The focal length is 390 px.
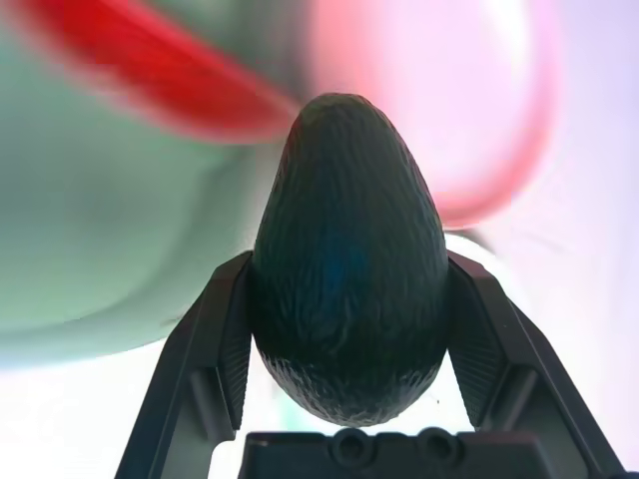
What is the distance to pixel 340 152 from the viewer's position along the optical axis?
3.76 inches

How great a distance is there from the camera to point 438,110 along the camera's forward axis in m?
0.24

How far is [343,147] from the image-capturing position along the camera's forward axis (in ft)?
0.32

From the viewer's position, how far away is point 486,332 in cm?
8.6

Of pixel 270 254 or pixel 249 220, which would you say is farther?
pixel 249 220

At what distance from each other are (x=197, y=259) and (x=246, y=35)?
0.12 metres

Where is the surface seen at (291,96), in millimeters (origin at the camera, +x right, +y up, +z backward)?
(-12, 77, -211)

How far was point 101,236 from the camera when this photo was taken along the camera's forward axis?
181 mm

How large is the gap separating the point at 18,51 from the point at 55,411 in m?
0.16

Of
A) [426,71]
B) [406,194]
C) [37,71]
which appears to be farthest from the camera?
[426,71]

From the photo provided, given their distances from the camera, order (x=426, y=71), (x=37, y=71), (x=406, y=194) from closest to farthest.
(x=406, y=194) → (x=37, y=71) → (x=426, y=71)

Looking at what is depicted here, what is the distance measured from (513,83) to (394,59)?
0.322ft

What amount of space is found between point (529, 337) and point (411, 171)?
4.7 centimetres

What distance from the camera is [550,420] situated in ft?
0.23

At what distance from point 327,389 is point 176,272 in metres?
0.12

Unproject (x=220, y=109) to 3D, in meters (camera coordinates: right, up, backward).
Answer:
(-0.047, 0.065, -0.197)

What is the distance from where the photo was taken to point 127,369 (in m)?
0.19

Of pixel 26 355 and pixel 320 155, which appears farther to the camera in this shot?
pixel 26 355

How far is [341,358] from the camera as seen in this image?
90 mm

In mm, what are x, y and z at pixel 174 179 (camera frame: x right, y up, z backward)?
(-68, 29, -192)

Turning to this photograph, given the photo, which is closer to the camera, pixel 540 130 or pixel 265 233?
pixel 265 233

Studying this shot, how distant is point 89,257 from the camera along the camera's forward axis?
180mm
